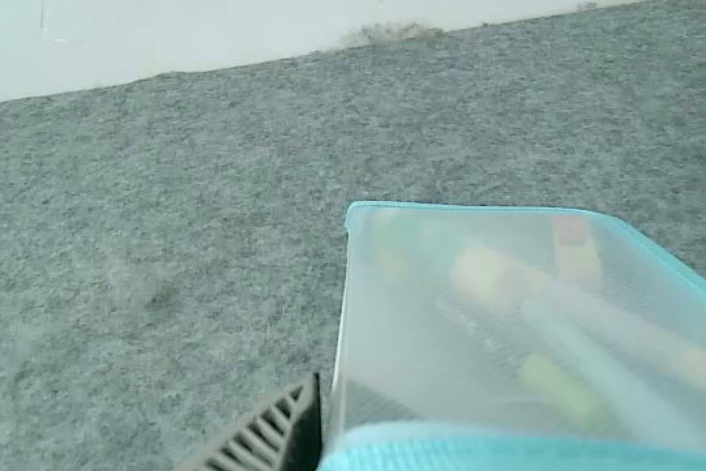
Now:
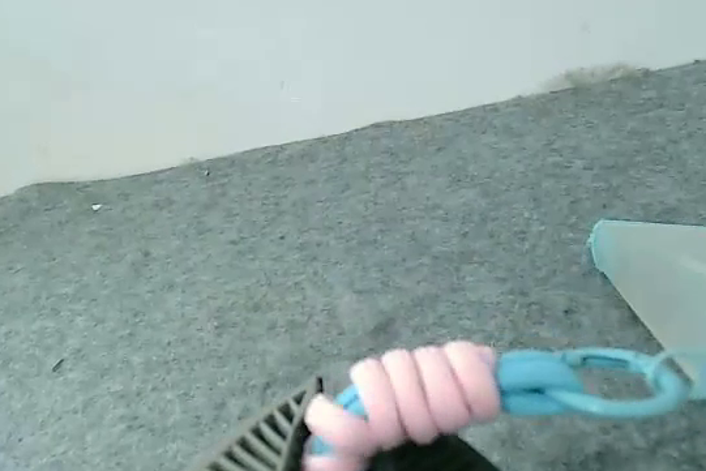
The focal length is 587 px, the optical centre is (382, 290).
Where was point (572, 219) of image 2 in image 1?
[367, 177]
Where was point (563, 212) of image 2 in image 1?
[358, 169]
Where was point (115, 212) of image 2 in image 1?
out of view
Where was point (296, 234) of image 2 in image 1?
[64, 197]
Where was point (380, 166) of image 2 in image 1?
[166, 121]
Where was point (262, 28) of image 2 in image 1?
out of view
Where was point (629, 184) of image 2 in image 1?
[422, 142]
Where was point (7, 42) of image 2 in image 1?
out of view
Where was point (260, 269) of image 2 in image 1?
[16, 240]
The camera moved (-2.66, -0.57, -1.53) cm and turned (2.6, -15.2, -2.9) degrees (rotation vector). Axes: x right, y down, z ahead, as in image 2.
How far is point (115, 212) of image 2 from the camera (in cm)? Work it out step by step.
Same point in image 1: out of view, so can't triangulate
Estimated depth ≈ 46.2 cm
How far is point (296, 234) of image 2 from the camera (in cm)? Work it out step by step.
Same point in image 1: (64, 197)
Lens distortion: small
Without the rotation = (64, 197) rotated by (-2.6, 15.2, 2.9) degrees = (249, 221)
Disparity in x = 249 - 296 = -47 px
Pixels from centre = 249 - 382 = -133 px
Depth = (focal length * move right - pixels from centre * move ahead) / disparity = (587 * (-2.66) - (-133) * (-1.53)) / (-47) = (-1561.42 - 203.49) / (-47) = -1764.91 / (-47) = 37.6 cm
